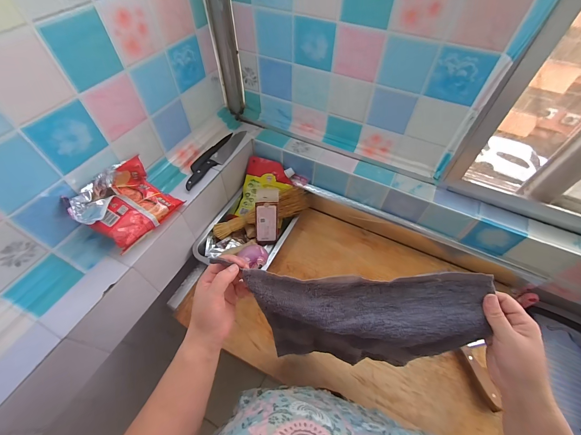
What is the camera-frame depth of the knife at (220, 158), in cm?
70.8
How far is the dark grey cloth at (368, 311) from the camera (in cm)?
37.8
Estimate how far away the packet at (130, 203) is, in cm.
54.2
